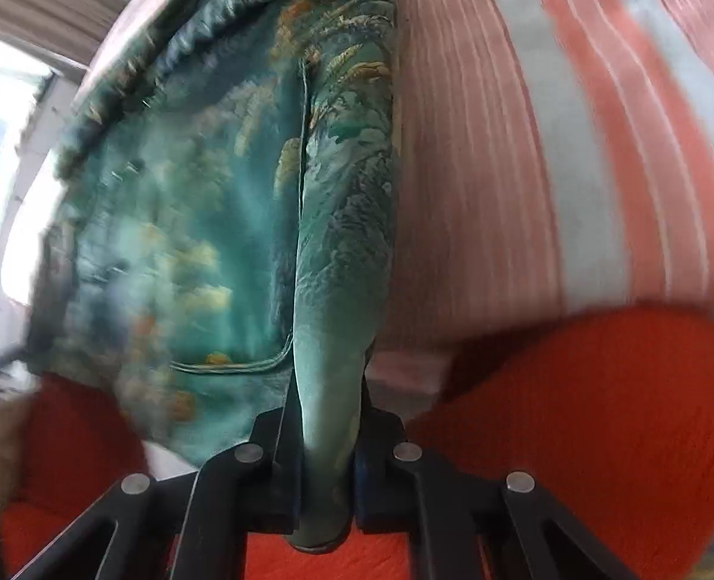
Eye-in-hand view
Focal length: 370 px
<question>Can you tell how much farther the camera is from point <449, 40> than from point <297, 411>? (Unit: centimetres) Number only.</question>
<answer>6.7</answer>
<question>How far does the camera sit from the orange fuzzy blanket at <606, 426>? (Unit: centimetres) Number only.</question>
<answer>9.5</answer>
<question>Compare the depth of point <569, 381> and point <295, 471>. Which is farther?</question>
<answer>point <569, 381></answer>
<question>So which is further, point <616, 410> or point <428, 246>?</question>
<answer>point <428, 246></answer>
